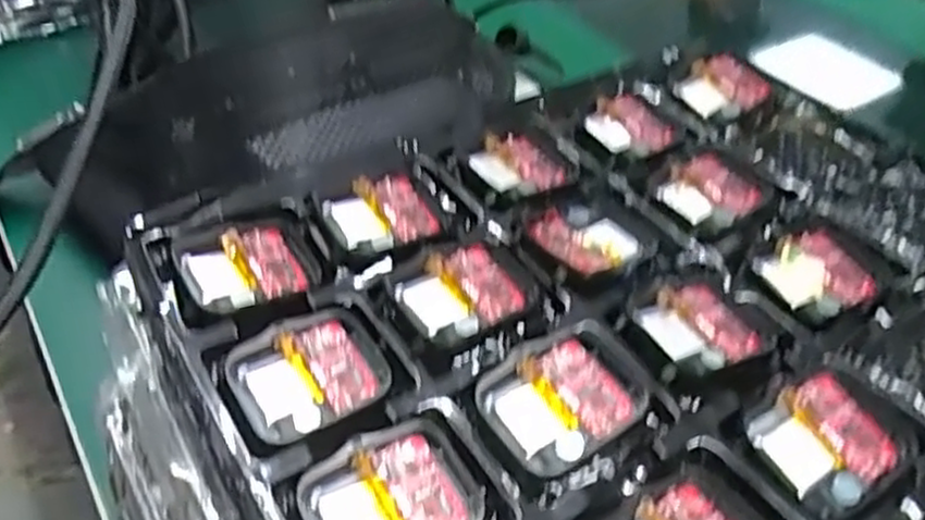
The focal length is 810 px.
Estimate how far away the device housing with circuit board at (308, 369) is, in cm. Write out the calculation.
Endpoints: (242, 413), (375, 341)
True size ≈ 4.5 cm
Size in pixels = √((375 - 242)² + (413 - 341)²) = 151 px
Distance = focal length · true size / size in pixels = 810 · 4.5 / 151 = 24.1 cm
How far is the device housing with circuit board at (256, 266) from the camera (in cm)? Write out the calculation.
Endpoints: (181, 281), (306, 245)
True size ≈ 4.3 cm
Size in pixels = √((306 - 181)² + (281 - 245)²) = 130 px
Distance = focal length · true size / size in pixels = 810 · 4.3 / 130 = 26.8 cm
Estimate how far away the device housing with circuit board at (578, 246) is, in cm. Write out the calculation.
Endpoints: (540, 211), (627, 269)
True size ≈ 3.7 cm
Size in pixels = √((627 - 540)² + (269 - 211)²) = 105 px
Distance = focal length · true size / size in pixels = 810 · 3.7 / 105 = 28.5 cm
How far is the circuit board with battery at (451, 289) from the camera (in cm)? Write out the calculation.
Endpoints: (394, 322), (519, 265)
True size ≈ 4.4 cm
Size in pixels = √((519 - 394)² + (322 - 265)²) = 137 px
Distance = focal length · true size / size in pixels = 810 · 4.4 / 137 = 26.0 cm
